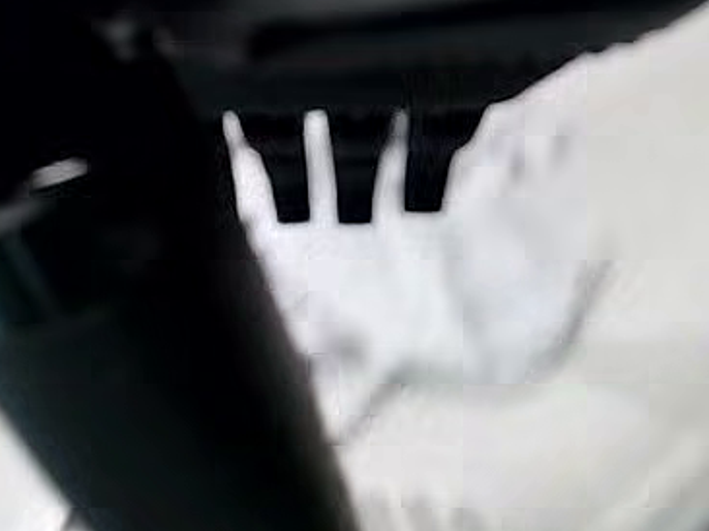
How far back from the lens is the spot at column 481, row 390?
About 31.8 cm.
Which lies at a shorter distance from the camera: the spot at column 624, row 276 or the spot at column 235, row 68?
The spot at column 235, row 68.
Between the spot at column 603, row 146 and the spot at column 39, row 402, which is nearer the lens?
The spot at column 39, row 402.
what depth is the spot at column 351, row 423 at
About 32.6 cm.
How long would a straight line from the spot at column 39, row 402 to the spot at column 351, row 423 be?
About 26.6 cm.
